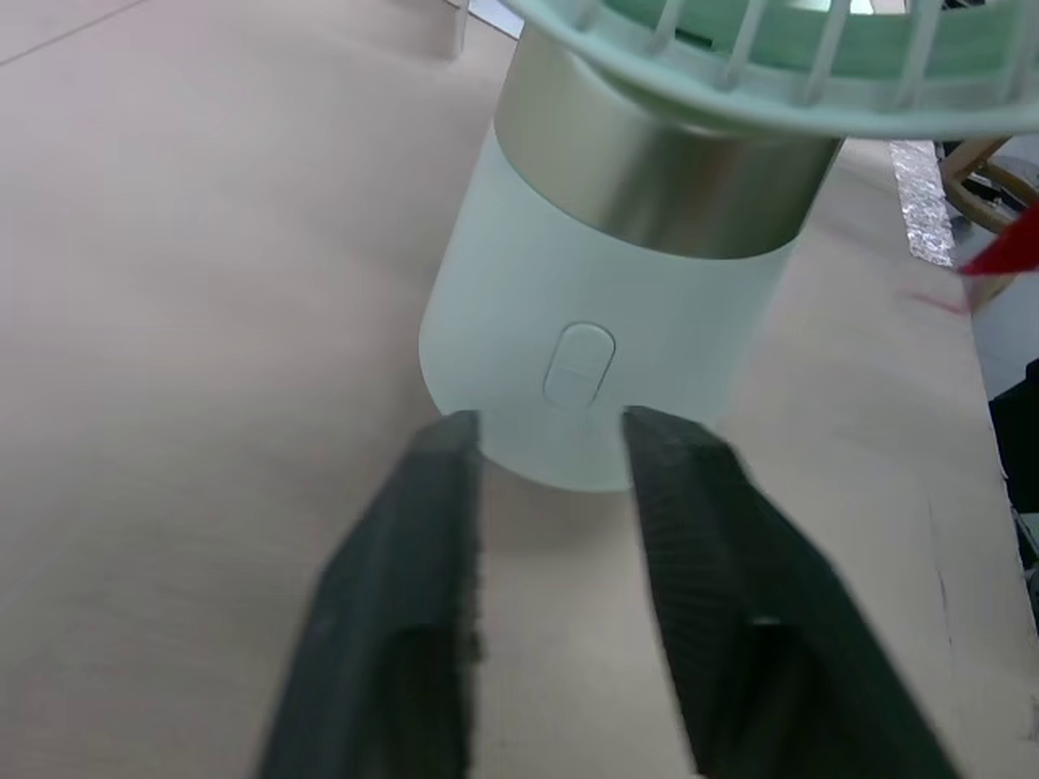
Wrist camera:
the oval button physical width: 0.011 meters.
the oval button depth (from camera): 0.125 meters.
